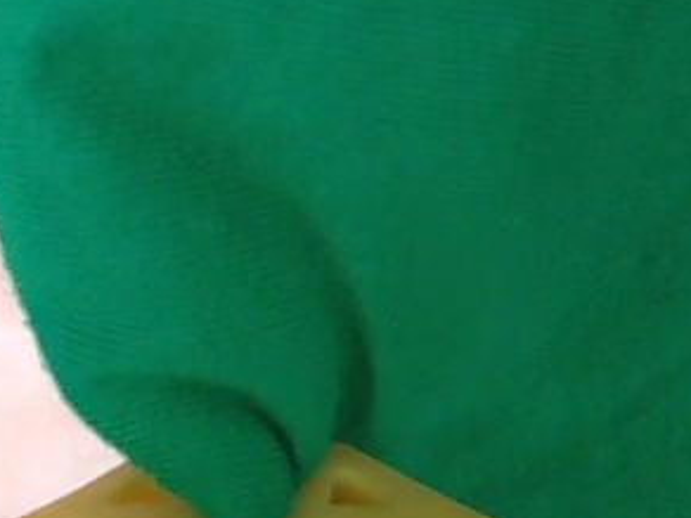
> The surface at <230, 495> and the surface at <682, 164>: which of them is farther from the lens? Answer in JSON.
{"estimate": "surface at <682, 164>"}
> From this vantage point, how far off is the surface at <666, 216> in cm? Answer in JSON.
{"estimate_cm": 12.4}
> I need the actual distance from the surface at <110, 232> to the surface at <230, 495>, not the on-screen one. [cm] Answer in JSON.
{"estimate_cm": 2.3}
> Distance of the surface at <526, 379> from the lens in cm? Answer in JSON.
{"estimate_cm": 12.5}
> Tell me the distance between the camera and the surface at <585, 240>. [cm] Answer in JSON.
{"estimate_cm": 12.0}
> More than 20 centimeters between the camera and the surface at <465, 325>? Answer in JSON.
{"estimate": false}
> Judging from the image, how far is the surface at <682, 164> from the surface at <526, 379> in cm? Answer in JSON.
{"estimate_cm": 3.4}
